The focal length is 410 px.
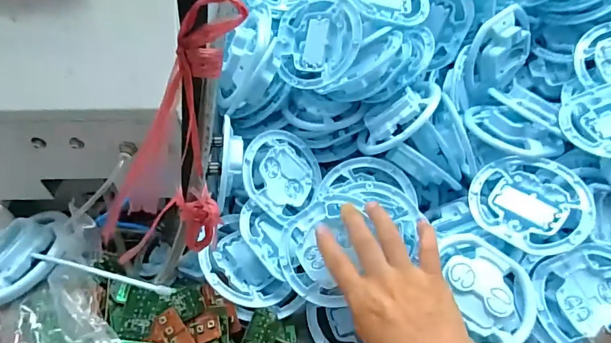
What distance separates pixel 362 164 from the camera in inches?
17.60

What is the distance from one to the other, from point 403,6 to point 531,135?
0.20 metres

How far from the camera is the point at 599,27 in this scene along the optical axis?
0.48 metres

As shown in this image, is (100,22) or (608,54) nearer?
(100,22)

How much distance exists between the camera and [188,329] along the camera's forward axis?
390mm

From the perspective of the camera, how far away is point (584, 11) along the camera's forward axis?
1.622 feet

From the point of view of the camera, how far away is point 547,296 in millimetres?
382

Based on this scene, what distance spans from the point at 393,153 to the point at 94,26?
1.020 ft

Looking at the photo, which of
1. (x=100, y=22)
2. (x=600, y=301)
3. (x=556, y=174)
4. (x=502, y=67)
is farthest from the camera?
(x=502, y=67)

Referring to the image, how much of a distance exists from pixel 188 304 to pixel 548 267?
344mm

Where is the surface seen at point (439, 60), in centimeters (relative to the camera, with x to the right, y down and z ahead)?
(16.0, -13.3, 50.2)

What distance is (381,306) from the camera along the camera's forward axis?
314 millimetres

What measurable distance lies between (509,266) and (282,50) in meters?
0.33

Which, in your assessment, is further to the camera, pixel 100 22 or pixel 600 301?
pixel 600 301

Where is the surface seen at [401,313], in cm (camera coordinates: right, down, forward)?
(7.1, 10.6, 30.7)

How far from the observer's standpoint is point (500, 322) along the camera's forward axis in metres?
0.37

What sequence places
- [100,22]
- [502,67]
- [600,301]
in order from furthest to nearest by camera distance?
[502,67]
[600,301]
[100,22]

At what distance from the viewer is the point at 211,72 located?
0.652 ft

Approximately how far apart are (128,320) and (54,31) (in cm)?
25.7

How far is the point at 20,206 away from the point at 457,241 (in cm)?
46.4

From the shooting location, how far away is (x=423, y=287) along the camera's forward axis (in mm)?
321

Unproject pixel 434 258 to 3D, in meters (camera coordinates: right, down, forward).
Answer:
(0.104, 0.071, 0.337)

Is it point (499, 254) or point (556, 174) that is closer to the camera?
point (499, 254)
